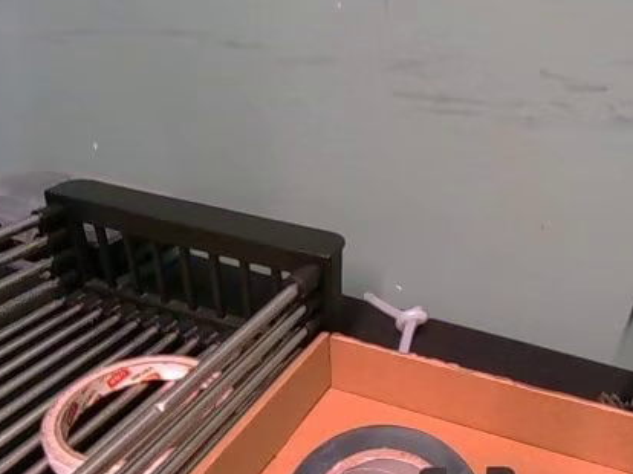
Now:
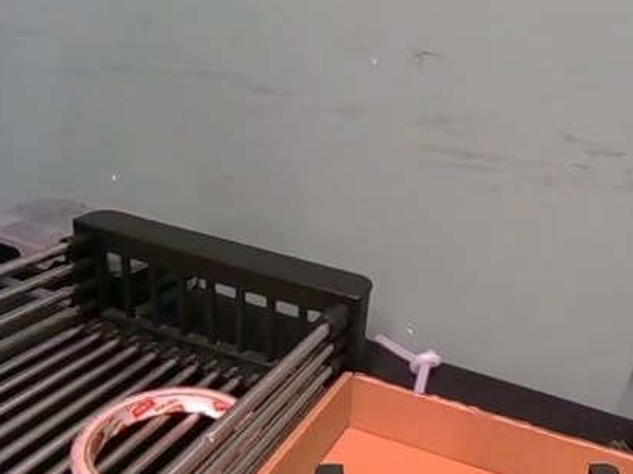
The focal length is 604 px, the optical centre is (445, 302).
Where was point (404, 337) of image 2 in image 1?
[393, 294]
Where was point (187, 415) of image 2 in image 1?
[164, 382]
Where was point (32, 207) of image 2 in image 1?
[15, 180]
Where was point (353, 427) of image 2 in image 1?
[335, 387]
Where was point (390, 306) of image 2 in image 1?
[379, 264]
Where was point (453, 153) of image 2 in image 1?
[427, 99]
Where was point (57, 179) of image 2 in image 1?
[40, 151]
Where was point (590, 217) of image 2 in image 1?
[574, 160]
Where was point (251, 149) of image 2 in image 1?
[223, 107]
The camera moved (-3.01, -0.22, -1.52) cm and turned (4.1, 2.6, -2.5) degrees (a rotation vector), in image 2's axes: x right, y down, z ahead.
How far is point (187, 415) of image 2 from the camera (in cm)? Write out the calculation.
Same point in image 1: (164, 382)
Lens distortion: small
Corrected for the turn = (164, 382) rotated by (-4.1, -2.6, 2.5) degrees = (122, 415)
Shift in x = 122 − 187 = -65 px
Pixels from centre = 122 − 445 = -323 px
Depth = (focal length × move right − pixels from centre × move ahead) ÷ shift = (604 × (-3.01) − (-323) × (-1.52)) ÷ (-65) = (-1818.04 − 490.96) ÷ (-65) = -2309 ÷ (-65) = 35.5 cm
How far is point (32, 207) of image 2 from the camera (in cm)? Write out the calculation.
Same point in image 1: (15, 180)
Lens distortion: small
Corrected for the turn = (15, 180) rotated by (-4.1, -2.6, 2.5) degrees = (-17, 202)
Shift in x = -17 − 32 = -49 px
Pixels from centre = -17 − 445 = -462 px
Depth = (focal length × move right − pixels from centre × move ahead) ÷ shift = (604 × (-3.01) − (-462) × (-1.52)) ÷ (-49) = (-1818.04 − 702.24) ÷ (-49) = -2520.28 ÷ (-49) = 51.4 cm
